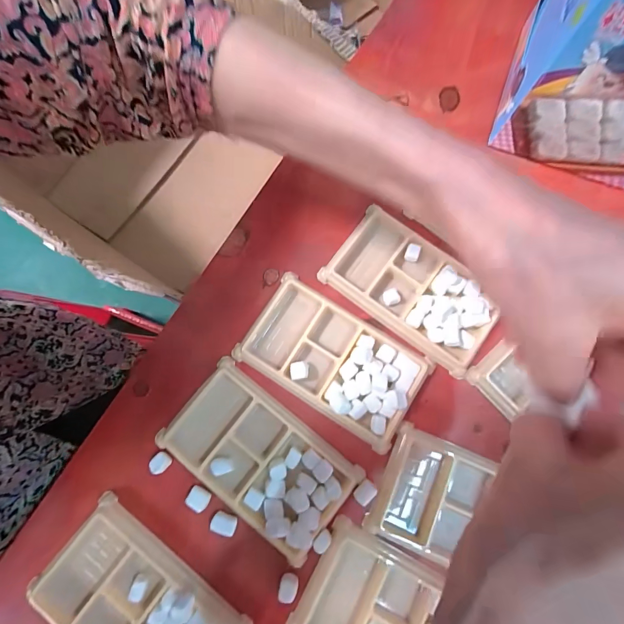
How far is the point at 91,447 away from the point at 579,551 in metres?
0.296

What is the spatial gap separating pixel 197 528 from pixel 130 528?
0.150ft

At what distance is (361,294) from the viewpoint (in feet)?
0.885

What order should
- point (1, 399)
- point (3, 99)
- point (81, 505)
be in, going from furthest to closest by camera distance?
point (1, 399), point (81, 505), point (3, 99)

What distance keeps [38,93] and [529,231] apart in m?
0.236

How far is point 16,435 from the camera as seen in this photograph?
0.299 meters

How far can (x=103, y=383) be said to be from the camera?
37.1cm

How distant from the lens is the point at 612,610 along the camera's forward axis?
9.8 centimetres

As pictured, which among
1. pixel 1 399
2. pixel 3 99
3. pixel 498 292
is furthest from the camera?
pixel 1 399

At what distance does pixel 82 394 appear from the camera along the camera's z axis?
1.151 ft

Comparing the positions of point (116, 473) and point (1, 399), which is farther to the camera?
point (1, 399)

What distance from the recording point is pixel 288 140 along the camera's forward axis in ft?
0.569

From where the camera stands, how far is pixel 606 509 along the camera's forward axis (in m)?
0.106

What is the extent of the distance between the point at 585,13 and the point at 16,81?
308mm

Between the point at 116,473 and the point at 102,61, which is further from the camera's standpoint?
the point at 116,473

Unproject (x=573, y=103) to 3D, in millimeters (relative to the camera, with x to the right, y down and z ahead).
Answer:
(184, -147, 241)

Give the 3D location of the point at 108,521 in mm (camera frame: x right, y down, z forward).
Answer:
(-141, 145, 238)

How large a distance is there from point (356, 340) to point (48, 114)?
0.764 ft

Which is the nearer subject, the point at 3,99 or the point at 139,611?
the point at 3,99

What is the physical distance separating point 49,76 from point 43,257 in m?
1.080

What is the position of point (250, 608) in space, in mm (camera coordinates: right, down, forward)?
(-42, 204, 236)

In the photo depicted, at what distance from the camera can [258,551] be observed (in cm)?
24.2

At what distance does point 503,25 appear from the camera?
336 millimetres
